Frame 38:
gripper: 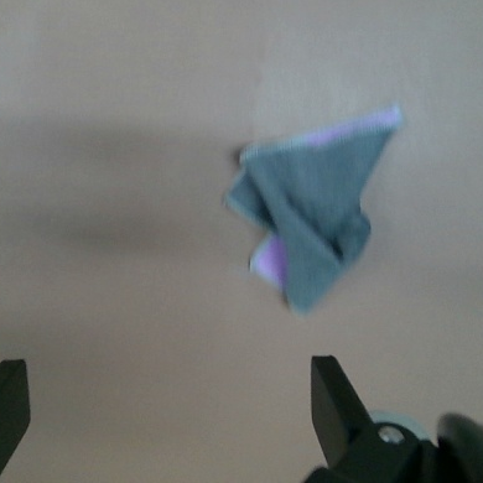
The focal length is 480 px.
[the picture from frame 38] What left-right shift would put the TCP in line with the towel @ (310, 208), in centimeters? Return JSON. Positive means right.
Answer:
{"right_cm": 10.7}
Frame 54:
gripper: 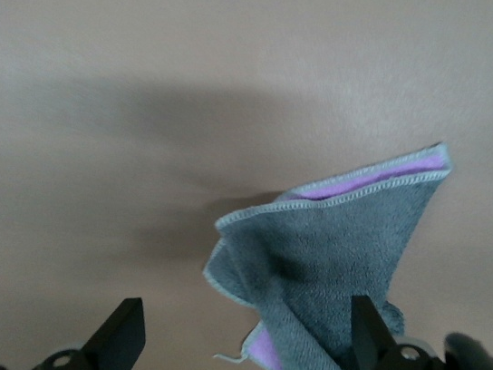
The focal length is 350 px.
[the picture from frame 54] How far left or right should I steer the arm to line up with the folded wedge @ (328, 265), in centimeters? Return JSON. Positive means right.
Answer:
{"right_cm": 4.6}
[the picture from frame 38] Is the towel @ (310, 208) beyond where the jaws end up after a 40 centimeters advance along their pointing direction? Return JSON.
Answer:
{"result": false}
